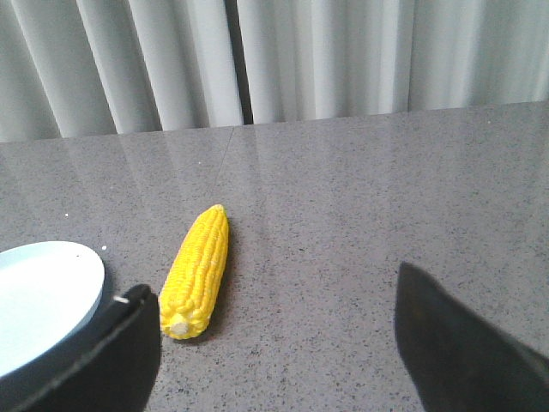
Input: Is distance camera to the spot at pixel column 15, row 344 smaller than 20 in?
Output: Yes
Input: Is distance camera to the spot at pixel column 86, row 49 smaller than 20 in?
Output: No
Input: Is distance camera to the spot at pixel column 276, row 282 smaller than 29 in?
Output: Yes
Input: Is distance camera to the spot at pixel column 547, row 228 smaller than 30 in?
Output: Yes
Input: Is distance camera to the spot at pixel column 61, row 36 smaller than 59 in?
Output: Yes
